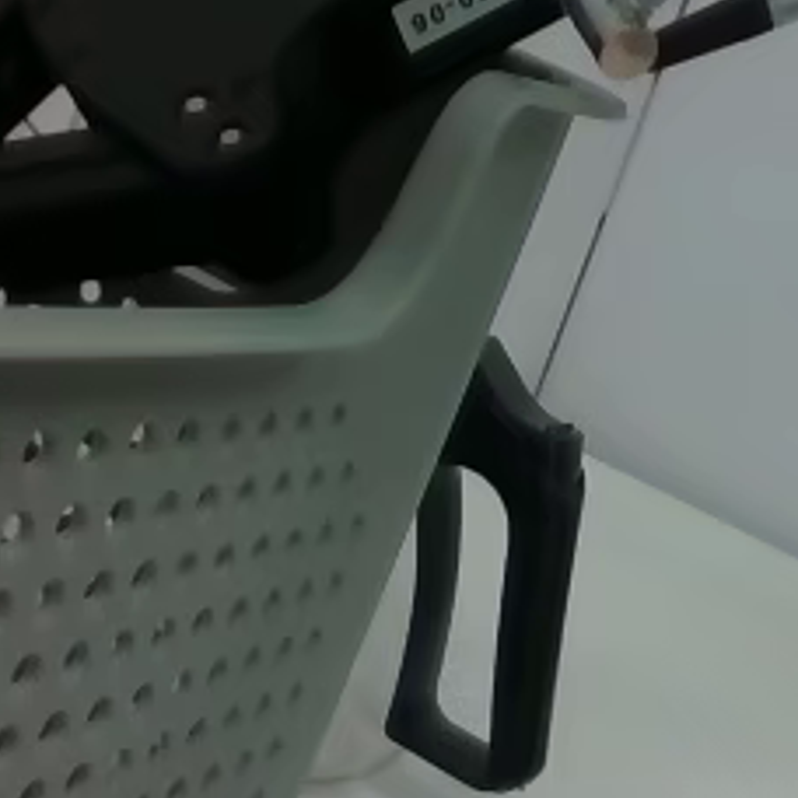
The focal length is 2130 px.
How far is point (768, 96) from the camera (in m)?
0.960
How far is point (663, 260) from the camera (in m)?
0.987
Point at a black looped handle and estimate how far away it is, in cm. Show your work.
Position in the image: (509, 439)
Endpoints: (460, 783), (521, 385)
Apparent span = sqrt((521 - 460)^2 + (783 - 385)^2) = 403 px
Physical span ≈ 10.0 cm
Depth = focal length * physical span / apparent span = 2130 * 10.0 / 403 = 52.9 cm
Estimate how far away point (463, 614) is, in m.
0.687
